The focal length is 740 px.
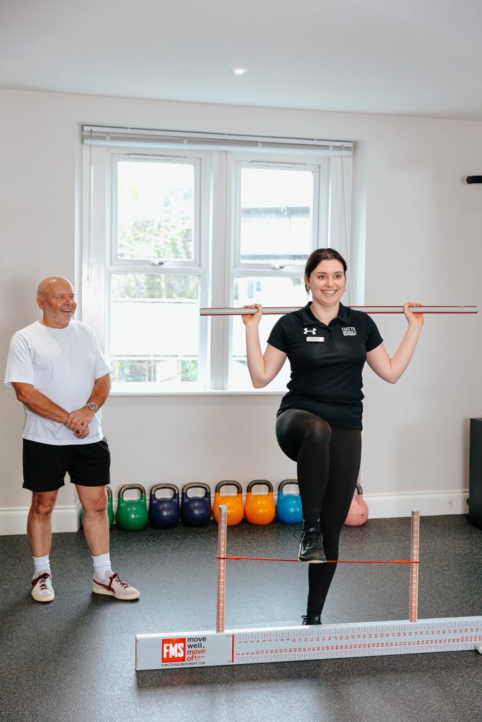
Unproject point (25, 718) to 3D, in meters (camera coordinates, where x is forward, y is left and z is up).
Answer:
(2.55, 0.74, -1.22)

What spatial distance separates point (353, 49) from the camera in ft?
11.7

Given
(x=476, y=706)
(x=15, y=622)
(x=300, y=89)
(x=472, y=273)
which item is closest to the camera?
(x=476, y=706)

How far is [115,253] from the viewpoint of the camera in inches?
195

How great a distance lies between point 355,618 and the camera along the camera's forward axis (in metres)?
3.41

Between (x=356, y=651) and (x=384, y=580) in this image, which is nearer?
(x=356, y=651)

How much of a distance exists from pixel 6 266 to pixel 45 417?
1366 millimetres

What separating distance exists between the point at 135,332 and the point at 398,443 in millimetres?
1937

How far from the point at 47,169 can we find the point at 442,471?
10.7ft

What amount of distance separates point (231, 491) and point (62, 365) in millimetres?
1970

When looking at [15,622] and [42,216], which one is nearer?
[15,622]

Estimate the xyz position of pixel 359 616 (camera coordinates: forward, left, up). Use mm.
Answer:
(3434, -548, -1182)

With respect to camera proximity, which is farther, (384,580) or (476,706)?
(384,580)

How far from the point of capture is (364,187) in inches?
192

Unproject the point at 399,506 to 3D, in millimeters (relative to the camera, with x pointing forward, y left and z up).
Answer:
(5062, -1077, -993)

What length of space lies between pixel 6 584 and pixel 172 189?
2.71 meters

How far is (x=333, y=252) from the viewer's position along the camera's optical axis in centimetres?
300

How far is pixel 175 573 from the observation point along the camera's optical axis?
13.0 ft

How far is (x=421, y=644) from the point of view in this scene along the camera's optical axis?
10.0 feet

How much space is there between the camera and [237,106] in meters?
4.73

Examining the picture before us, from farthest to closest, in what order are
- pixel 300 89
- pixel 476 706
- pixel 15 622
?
pixel 300 89 → pixel 15 622 → pixel 476 706

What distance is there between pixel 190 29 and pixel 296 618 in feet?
8.97

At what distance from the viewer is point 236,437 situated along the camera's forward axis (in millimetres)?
5031
